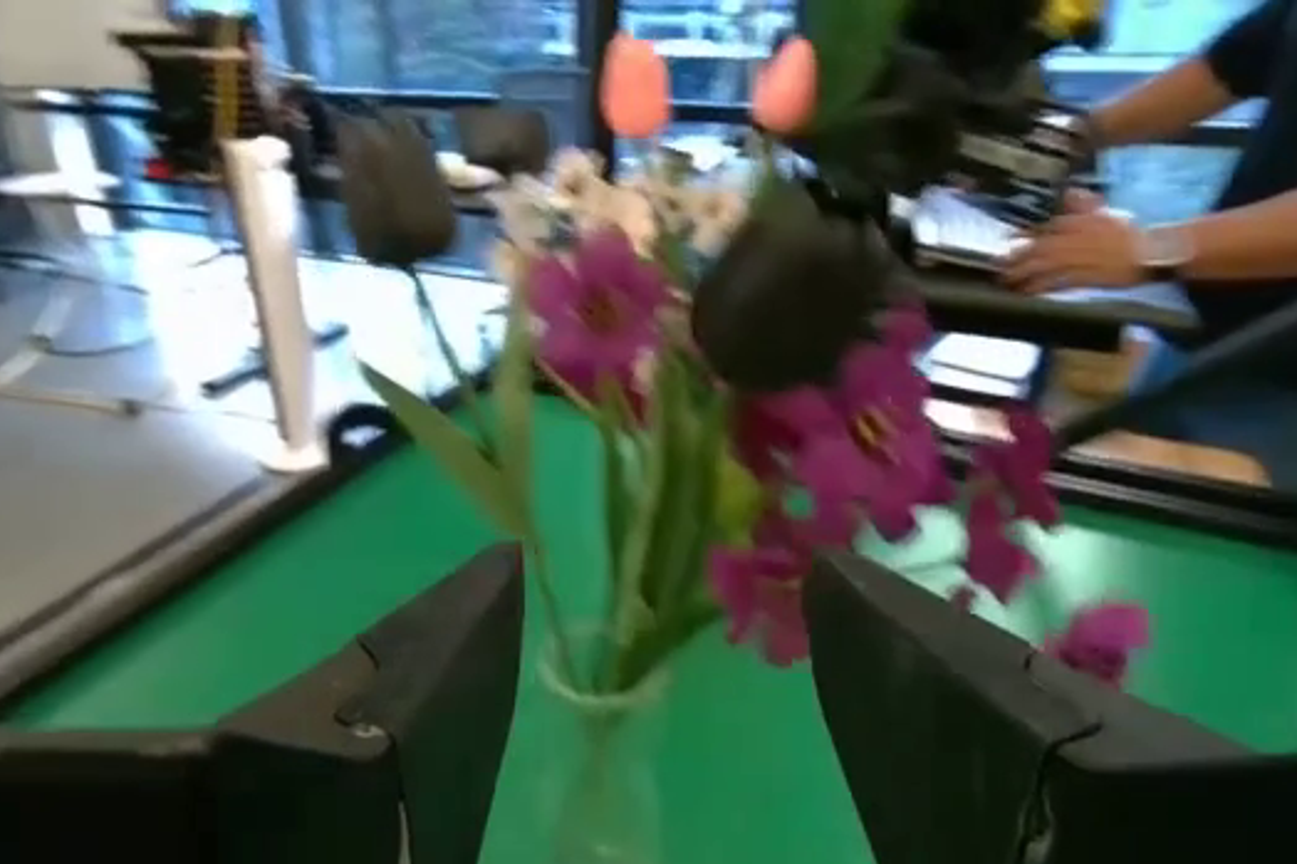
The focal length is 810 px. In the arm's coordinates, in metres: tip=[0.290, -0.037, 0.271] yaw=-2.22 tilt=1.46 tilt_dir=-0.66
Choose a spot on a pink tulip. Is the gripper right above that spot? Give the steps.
Pink tulip: pixel (632, 65)
Going straight down, the gripper lands: below the picture
Gap right in the picture ≈ 0.014 m
Gap up in the picture ≈ 0.361 m
Picture right, in the arm's axes = (cos(yaw), sin(yaw)) = (cos(-2.22), sin(-2.22)) = (-0.605, -0.797)
Picture up, in the arm's axes = (-sin(yaw), cos(yaw)) = (0.797, -0.605)
Move = gap right · picture right + gap up · picture up = 0.014 · (-0.605, -0.797) + 0.361 · (0.797, -0.605) = (0.279, -0.230) m
Target = tip + move = (0.290, -0.037) + (0.279, -0.230) = (0.569, -0.267) m
Distance to move = √(0.279² + (-0.230)²) = 0.362 m
Lined up (within 0.02 m)? 0.362 ≥ 0.02, so no
